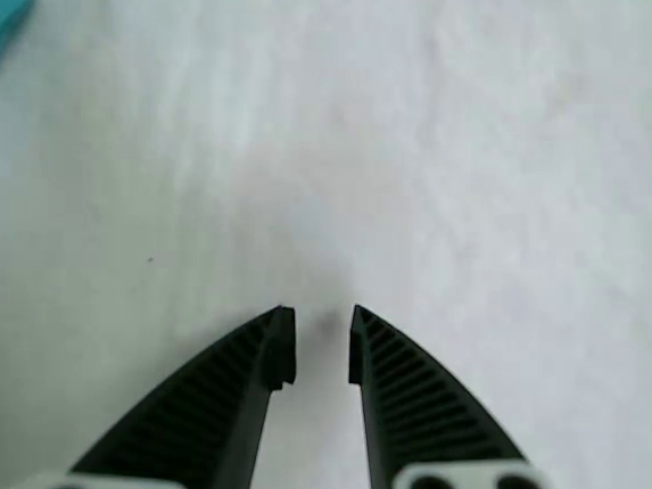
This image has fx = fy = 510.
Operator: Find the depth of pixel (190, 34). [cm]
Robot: about 14.3 centimetres
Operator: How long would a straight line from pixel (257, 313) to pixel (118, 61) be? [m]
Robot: about 0.080 metres
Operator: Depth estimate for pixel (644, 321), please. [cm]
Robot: about 13.7 centimetres
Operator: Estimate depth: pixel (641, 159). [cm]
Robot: about 13.7 centimetres
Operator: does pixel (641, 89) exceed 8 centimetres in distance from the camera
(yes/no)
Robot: yes
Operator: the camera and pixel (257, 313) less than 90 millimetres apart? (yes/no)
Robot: no
